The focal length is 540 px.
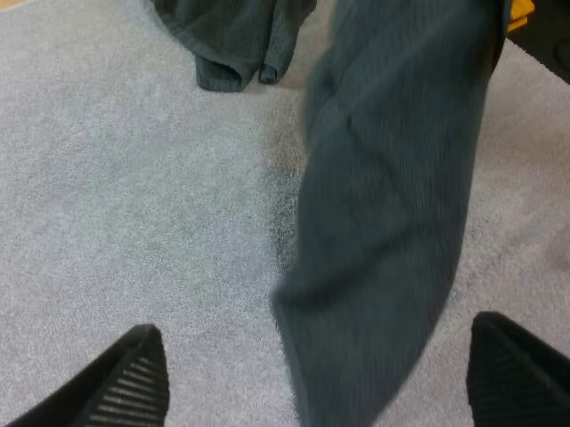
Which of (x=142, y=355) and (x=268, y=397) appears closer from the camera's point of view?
(x=142, y=355)

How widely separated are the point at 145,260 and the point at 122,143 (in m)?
0.119

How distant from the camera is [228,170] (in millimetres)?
486

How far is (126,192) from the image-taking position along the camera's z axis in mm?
457

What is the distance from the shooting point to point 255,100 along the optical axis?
21.02 inches

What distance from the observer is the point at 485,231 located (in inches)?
19.46

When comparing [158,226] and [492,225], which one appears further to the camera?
[492,225]

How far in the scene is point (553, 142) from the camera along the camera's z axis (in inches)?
22.40

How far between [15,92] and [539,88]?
0.538 m

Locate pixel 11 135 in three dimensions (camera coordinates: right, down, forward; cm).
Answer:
(-24.5, -7.5, 46.8)

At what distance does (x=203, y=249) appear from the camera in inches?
17.33

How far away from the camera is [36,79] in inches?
19.83

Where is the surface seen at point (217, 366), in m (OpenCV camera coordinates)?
(-0.057, 0.104, 0.393)

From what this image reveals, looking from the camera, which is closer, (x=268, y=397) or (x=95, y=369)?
(x=95, y=369)

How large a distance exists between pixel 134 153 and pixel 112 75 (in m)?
0.097

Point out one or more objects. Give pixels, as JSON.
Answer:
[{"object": "hanging towel", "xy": [392, 214]}]

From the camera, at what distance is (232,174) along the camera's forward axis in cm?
48.4

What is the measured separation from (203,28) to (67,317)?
0.317 meters
